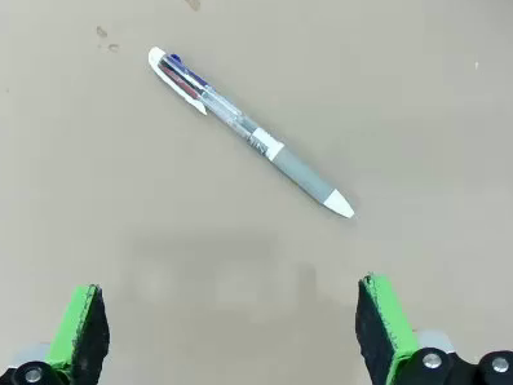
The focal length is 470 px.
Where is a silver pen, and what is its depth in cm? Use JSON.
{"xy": [168, 66], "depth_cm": 25.6}
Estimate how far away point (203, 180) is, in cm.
25.2
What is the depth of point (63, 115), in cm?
26.8
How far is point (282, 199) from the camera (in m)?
0.245
